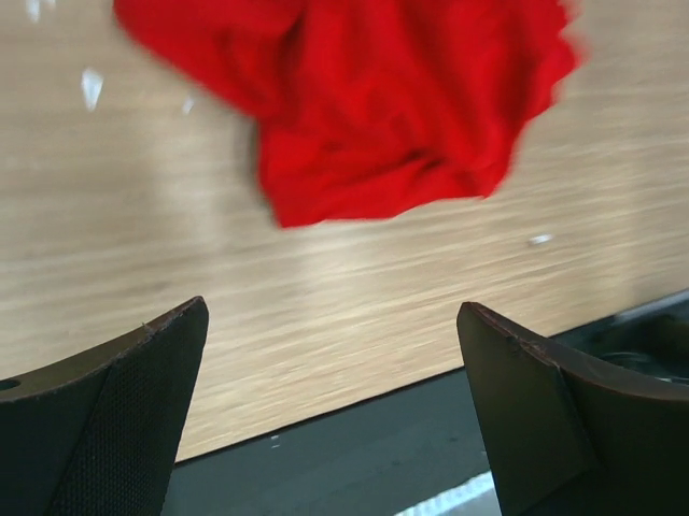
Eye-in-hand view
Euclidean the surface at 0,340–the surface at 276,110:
18.6 cm.
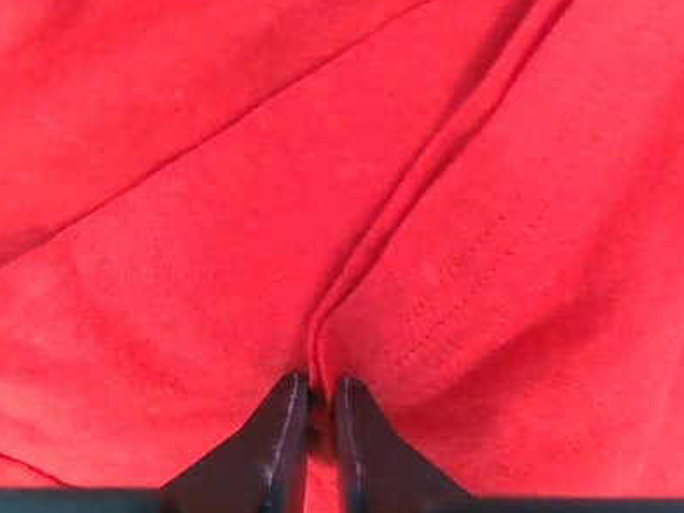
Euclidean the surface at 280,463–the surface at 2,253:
7.8 cm.
